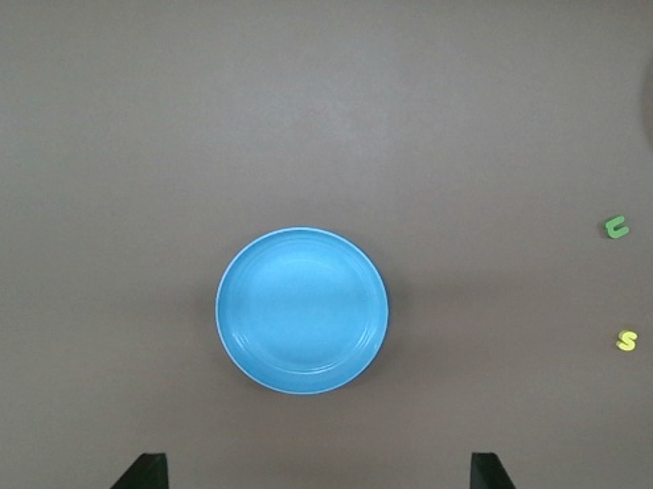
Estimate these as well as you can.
### Tell me whether the jaws would still fall short of the blue plate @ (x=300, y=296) once pushed 60 centimetres along their axis. (Y/N)
N

### What's the left-right separation from the fingertips to the blue plate?
5.2 centimetres to the left

